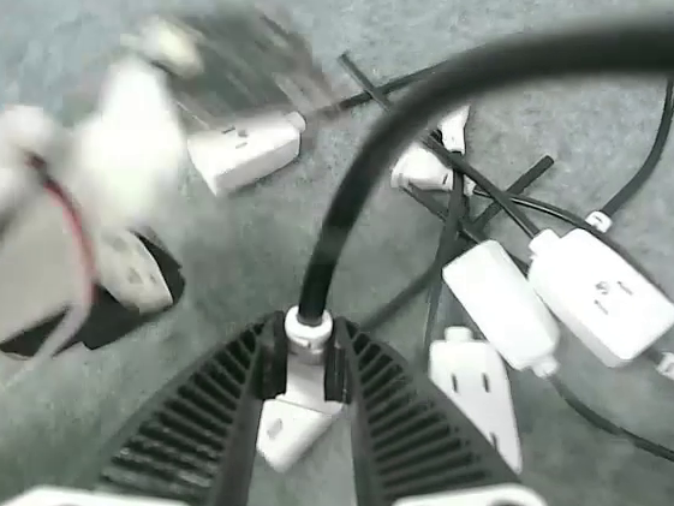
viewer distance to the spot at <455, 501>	76 mm
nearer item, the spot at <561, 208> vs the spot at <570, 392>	the spot at <570, 392>
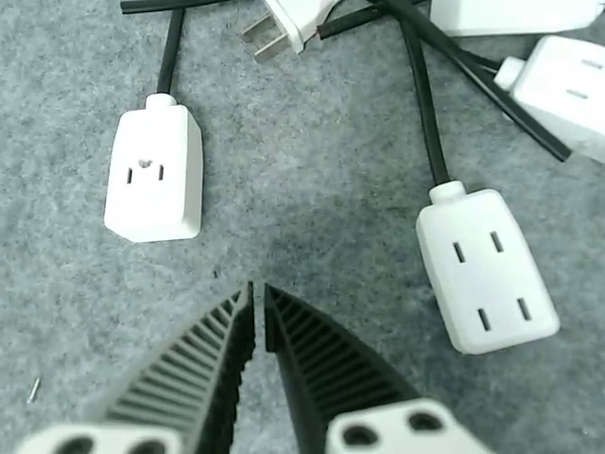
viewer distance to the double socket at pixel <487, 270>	133 mm
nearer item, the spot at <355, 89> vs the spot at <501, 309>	the spot at <501, 309>
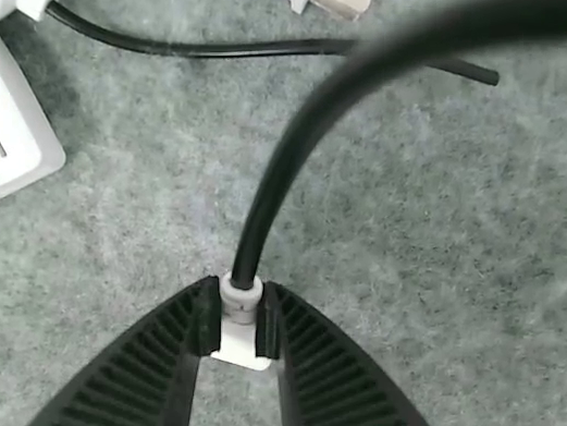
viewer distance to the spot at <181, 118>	152 mm
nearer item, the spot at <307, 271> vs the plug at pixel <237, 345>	the plug at pixel <237, 345>
